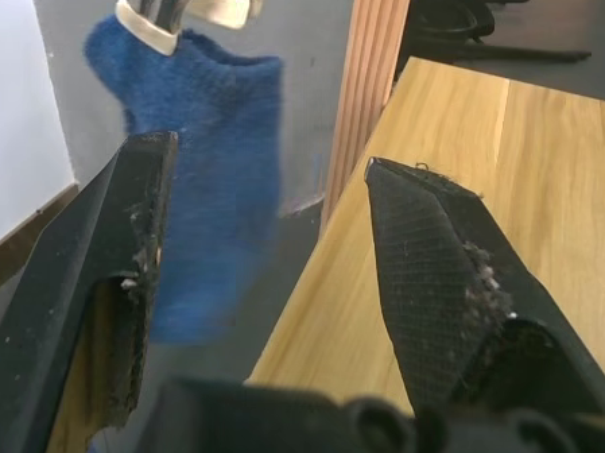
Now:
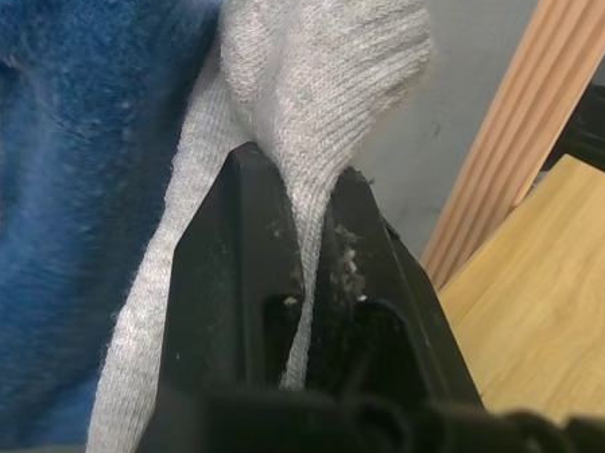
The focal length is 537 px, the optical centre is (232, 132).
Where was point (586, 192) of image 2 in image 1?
[429, 81]
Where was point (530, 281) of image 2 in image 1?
[405, 154]
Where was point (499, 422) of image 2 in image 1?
on the gripper
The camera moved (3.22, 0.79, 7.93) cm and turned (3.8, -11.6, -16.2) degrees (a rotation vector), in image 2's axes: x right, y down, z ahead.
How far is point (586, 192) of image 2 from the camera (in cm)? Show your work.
Match in image 1: (429, 81)
Lens distortion: too large to triangulate
Depth by eye ≈ 38.1 cm
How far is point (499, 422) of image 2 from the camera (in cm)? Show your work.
Match in image 1: it moves with the camera, so can't triangulate
Depth by eye ≈ 5.2 cm
